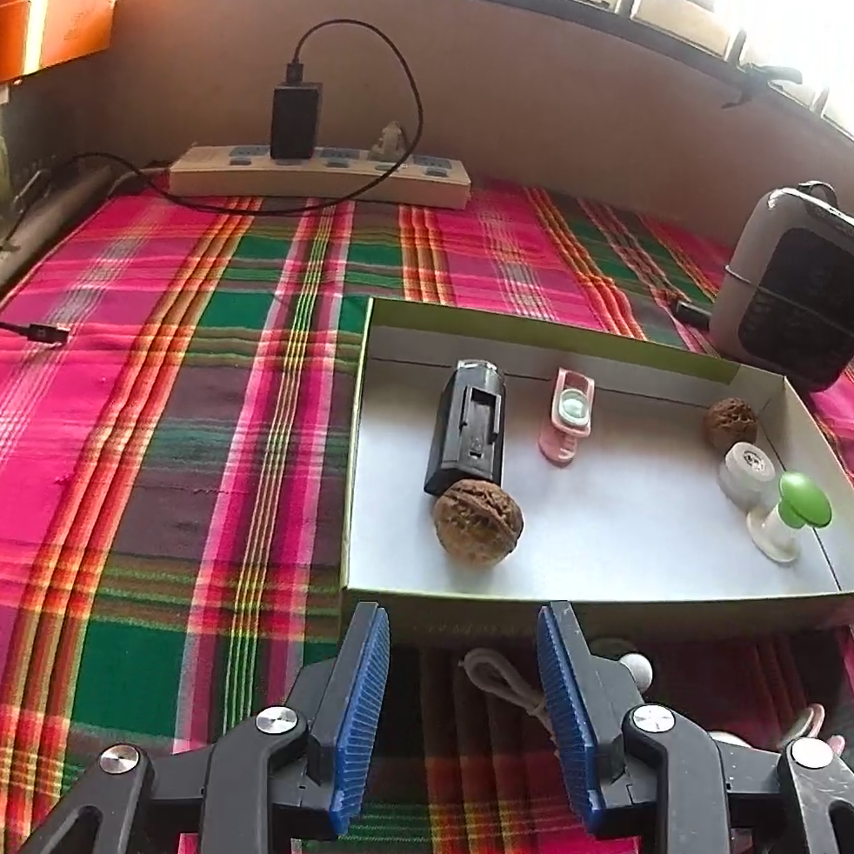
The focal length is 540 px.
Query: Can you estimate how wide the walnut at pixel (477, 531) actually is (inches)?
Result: 1.2 inches
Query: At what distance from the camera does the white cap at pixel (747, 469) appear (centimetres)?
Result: 23.3 centimetres
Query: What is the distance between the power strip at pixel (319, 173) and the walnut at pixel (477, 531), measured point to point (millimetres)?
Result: 345 millimetres
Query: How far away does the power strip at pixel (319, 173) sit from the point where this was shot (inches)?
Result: 14.4 inches
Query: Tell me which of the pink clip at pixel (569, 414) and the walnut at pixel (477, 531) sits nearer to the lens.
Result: the walnut
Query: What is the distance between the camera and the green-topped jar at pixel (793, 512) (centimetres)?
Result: 20.5 centimetres
